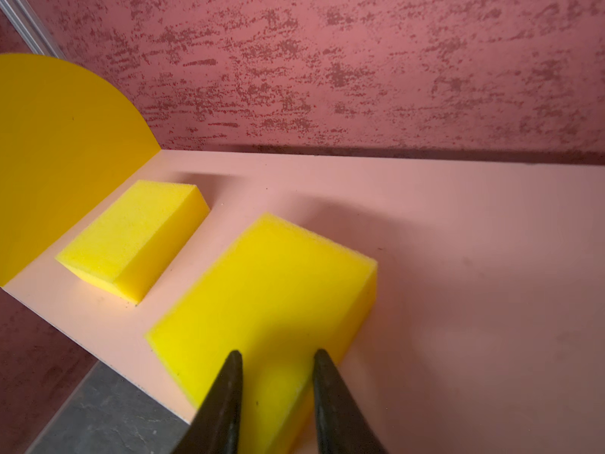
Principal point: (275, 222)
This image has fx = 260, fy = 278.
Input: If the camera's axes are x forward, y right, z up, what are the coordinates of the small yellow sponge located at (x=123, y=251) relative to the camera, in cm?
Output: (16.9, -9.9, -1.9)
